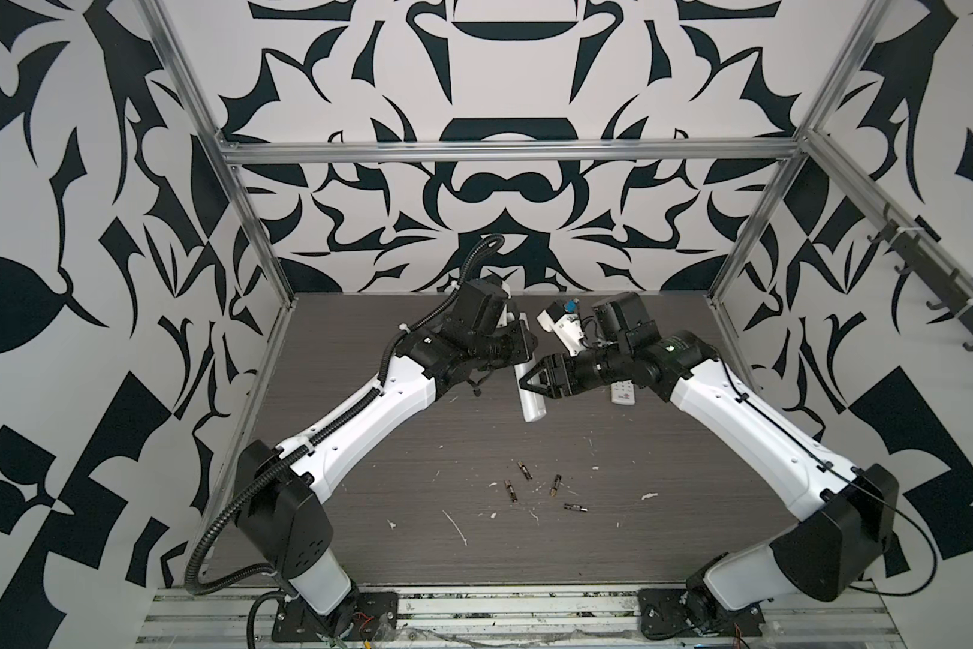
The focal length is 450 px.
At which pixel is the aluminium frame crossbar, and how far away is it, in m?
(574, 150), 0.935 m
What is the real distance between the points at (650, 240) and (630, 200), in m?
0.146
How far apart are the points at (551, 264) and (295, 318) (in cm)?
70.0
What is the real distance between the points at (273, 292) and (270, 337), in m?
0.125
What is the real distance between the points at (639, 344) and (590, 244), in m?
0.628
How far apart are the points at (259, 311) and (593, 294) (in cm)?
87.5
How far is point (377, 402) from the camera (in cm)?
50.1
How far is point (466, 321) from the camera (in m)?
0.589
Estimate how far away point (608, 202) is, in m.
1.079
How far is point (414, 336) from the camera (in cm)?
57.0
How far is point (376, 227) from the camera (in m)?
1.119
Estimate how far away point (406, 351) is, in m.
0.557
